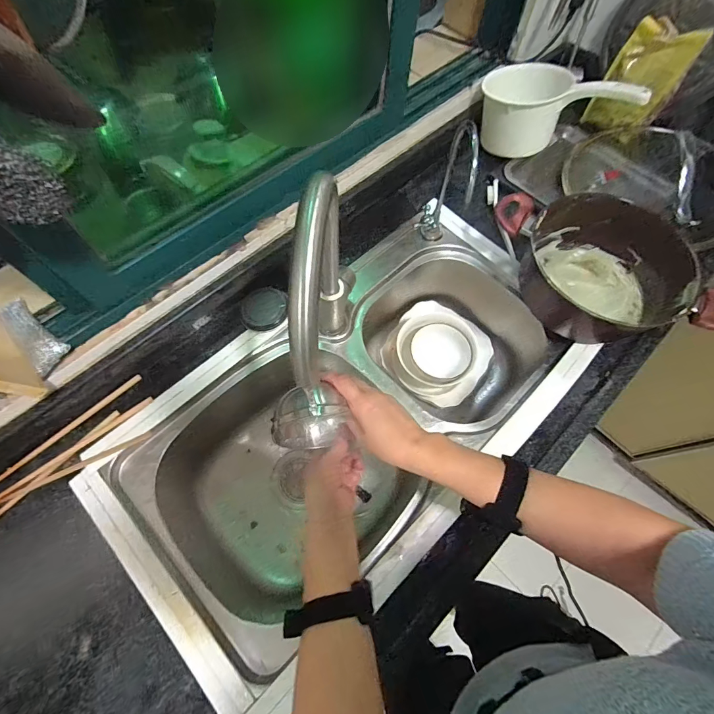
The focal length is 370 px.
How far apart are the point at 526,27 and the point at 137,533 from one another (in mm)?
1065

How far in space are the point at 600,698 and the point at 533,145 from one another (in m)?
0.80

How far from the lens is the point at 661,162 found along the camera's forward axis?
27.95 inches

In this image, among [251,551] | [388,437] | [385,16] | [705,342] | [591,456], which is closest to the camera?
[388,437]

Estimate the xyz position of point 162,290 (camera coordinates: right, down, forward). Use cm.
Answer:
(-27.5, -9.2, 51.5)

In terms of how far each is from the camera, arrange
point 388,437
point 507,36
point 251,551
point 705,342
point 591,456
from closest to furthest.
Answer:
point 388,437 < point 251,551 < point 507,36 < point 705,342 < point 591,456

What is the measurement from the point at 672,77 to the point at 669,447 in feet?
3.36

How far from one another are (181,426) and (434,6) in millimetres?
1199

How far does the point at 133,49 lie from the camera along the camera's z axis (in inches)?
70.25

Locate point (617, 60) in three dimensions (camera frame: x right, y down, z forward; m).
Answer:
(0.492, -0.558, 0.714)

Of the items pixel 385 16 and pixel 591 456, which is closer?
pixel 385 16

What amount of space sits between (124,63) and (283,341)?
6.938 feet

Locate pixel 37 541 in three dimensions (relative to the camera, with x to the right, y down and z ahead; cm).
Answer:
(-40.7, 23.5, 45.4)

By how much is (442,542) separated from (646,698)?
29.4 cm

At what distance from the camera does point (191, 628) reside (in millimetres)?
422

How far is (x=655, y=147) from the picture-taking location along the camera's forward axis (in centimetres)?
72.0

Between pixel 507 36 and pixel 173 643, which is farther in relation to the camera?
pixel 507 36

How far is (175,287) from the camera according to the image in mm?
524

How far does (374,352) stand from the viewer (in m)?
0.77

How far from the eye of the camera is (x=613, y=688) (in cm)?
21.0

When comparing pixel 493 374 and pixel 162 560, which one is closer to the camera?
pixel 162 560

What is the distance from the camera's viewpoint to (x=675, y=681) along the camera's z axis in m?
0.20

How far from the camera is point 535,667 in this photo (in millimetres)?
355
